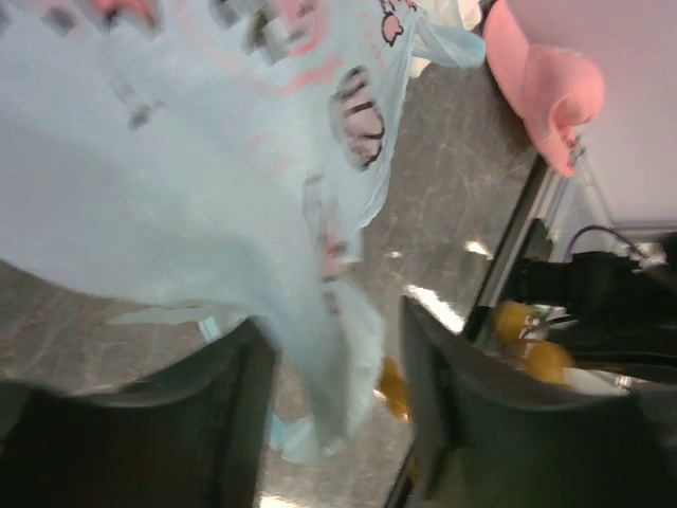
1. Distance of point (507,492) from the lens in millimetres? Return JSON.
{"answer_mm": 60}
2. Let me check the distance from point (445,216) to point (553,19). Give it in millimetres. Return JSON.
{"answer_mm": 347}
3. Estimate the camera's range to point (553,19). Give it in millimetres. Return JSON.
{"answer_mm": 581}
